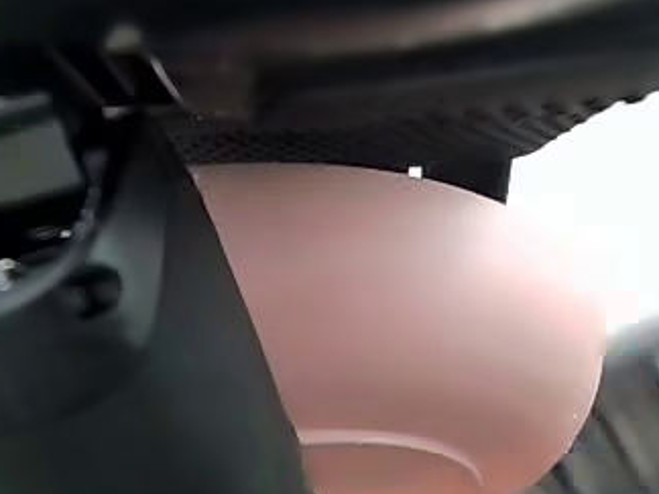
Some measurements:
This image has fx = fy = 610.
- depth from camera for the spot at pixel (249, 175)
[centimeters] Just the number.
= 9.0
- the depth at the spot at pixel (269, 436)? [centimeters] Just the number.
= 6.5
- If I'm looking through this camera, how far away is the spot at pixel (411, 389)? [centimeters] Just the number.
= 9.6
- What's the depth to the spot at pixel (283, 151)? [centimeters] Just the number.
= 8.6
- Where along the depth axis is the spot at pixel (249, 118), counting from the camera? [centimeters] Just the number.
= 6.2
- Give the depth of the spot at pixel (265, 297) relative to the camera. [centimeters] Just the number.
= 9.1
